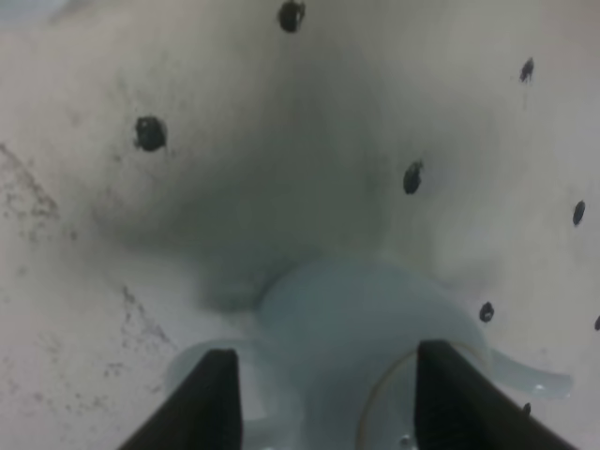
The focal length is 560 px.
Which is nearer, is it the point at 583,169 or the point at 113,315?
the point at 113,315

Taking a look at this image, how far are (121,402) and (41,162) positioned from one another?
0.084 meters

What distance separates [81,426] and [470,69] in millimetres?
196

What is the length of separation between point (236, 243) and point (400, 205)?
0.072m

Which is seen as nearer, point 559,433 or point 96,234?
point 559,433

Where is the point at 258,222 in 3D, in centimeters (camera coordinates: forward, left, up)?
(20.1, 1.5, 0.2)

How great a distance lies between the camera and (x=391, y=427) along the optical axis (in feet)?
0.500

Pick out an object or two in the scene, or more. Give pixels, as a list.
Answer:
- blue porcelain teapot [346, 319]

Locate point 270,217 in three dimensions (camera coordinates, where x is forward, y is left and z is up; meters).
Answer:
(0.202, 0.010, 0.004)

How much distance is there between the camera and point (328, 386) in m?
0.155

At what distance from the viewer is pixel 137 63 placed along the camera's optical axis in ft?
0.550

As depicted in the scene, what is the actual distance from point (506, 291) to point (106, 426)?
216 mm

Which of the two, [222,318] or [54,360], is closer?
[54,360]

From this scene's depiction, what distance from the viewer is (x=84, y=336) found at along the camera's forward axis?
182 millimetres

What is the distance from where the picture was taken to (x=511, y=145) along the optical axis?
0.830 feet

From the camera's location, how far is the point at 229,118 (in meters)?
0.186

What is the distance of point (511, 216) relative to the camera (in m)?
0.264

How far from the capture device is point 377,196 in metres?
0.224
